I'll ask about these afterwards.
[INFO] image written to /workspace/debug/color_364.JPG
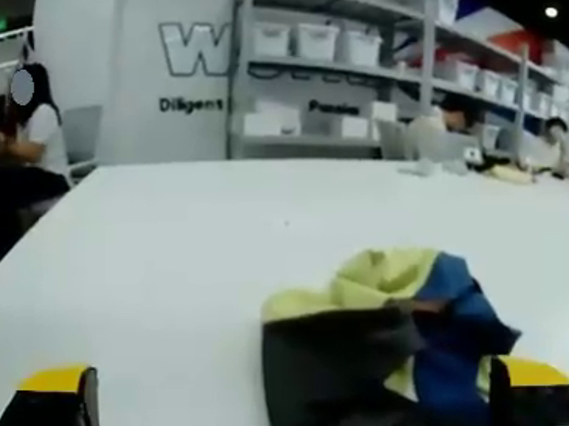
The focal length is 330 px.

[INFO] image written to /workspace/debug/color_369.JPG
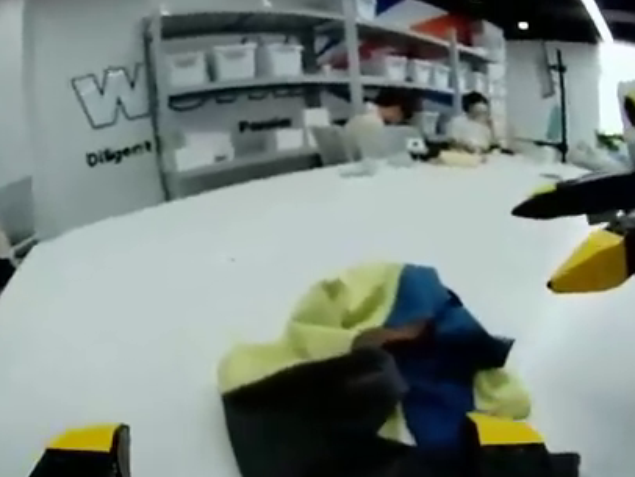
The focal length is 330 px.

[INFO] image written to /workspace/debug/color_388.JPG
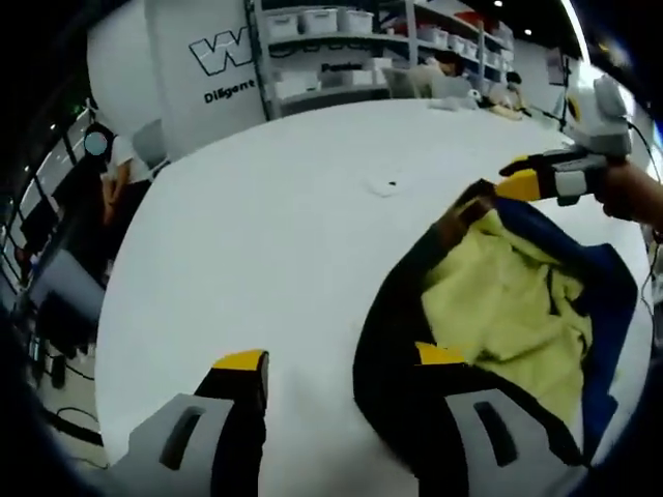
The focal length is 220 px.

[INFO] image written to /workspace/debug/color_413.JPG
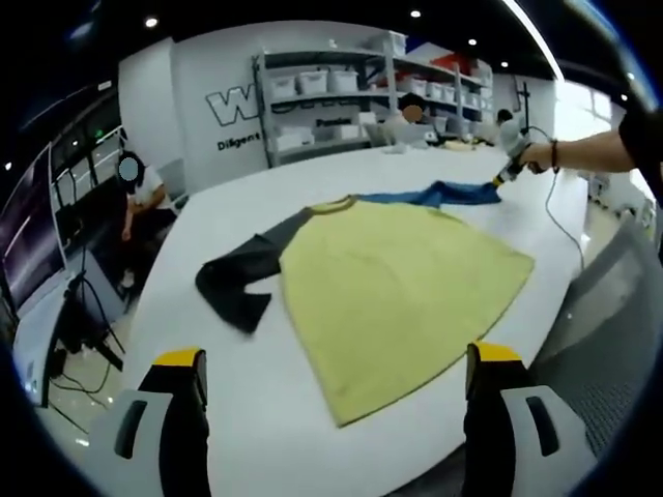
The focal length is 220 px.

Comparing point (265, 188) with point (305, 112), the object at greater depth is point (305, 112).
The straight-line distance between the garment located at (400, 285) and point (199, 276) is 12.6 inches.
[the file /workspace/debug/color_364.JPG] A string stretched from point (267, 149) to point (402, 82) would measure 59.4 inches.
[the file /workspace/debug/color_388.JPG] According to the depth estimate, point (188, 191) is 14.3 inches from the camera.
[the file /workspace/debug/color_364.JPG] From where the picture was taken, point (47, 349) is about 9.1 inches away.
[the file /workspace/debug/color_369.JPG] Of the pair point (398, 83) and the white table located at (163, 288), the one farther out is point (398, 83).
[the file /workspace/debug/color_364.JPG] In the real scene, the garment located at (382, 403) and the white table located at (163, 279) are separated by 11.1 inches, point to point.
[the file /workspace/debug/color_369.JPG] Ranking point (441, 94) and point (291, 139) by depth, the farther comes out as point (441, 94).
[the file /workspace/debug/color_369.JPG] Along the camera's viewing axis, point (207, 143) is 81.2 inches out.
